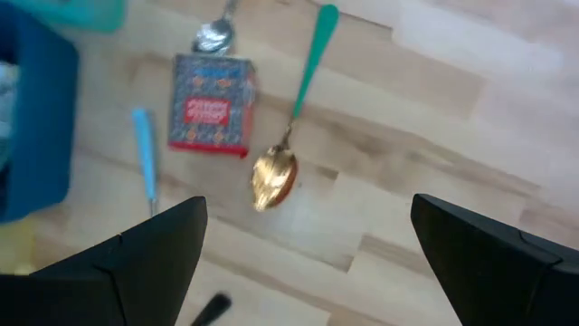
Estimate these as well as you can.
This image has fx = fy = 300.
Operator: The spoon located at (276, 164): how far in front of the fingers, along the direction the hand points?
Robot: It's 152 mm.
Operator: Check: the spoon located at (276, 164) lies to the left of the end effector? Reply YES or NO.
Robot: YES
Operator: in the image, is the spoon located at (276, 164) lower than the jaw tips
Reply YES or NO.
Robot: NO.
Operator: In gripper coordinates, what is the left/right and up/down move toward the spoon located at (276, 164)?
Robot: Move the gripper 22 mm left and 41 mm down.
